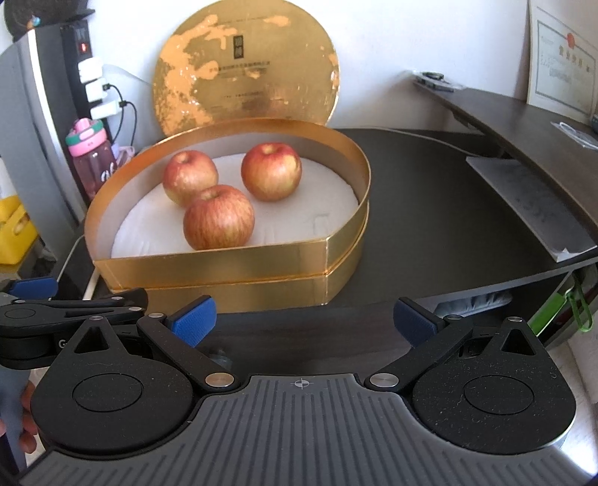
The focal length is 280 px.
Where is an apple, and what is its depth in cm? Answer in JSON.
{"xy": [271, 168], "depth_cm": 33.0}
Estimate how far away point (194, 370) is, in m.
0.06
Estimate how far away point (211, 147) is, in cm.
46.0
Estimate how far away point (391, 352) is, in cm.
32.2
